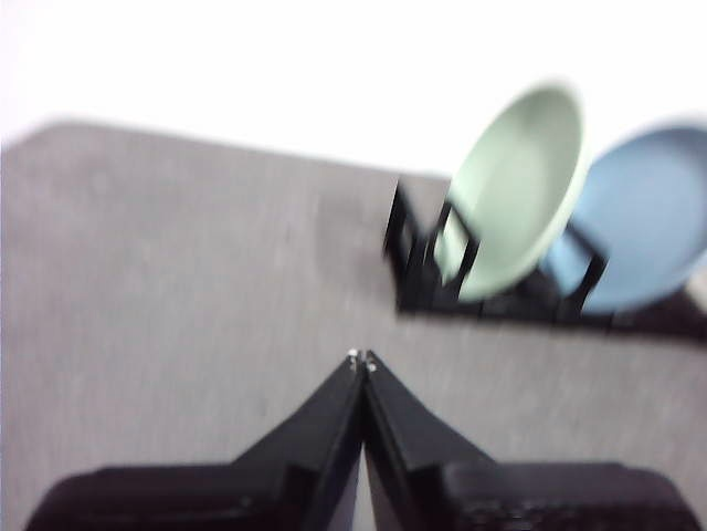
How far is the spot at pixel x=97, y=299 beyond the spot at pixel x=17, y=404 as seen from the camera, in centimeters? Number only.
=> 9.4
How far is the spot at pixel x=664, y=58 beyond the spot at pixel x=536, y=403 as seen from the camera, in centimeters? Number only.
=> 37.4
How far is the spot at pixel x=351, y=177 beyond the spot at pixel x=571, y=406 as seen from the camera, in centimeters? Number only.
=> 35.0
Checking: how far is the spot at pixel x=624, y=405 from my camera right now, in centimeters? Number only.
=> 38.4
Based on this photo, what's the distance between the spot at pixel x=97, y=299 and the spot at pixel x=17, y=404, in centimeters? Number only.
=> 10.8
